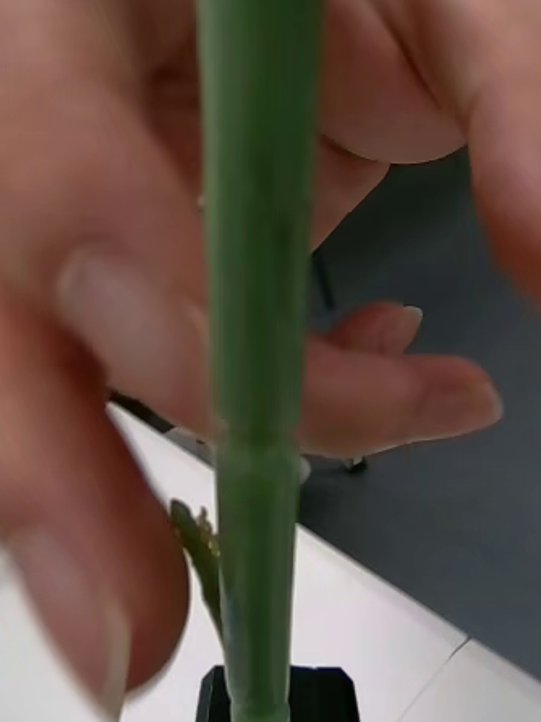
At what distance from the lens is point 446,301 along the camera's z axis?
2126mm

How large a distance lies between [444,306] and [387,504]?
831 mm

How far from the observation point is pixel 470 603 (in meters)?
1.271

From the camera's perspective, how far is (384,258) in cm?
250.1

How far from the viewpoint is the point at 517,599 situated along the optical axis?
4.081 ft

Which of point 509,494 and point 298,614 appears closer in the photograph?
point 298,614

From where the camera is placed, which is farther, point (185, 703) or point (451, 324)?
point (451, 324)

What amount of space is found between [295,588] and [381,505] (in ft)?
3.676

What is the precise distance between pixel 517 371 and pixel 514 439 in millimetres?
263

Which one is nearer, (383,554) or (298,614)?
(298,614)

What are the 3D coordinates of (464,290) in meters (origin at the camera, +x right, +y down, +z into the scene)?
(0.651, -0.237, 2.149)

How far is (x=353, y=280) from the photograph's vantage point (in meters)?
2.429

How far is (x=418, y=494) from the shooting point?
152.1 centimetres

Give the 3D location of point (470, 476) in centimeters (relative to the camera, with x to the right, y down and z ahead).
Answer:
(47.6, 27.6, 151.4)

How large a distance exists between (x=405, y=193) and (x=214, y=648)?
9.168ft

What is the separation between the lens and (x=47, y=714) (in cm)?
42.3

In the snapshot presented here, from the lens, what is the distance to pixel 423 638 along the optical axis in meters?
0.395

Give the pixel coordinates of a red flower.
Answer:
(258, 256)
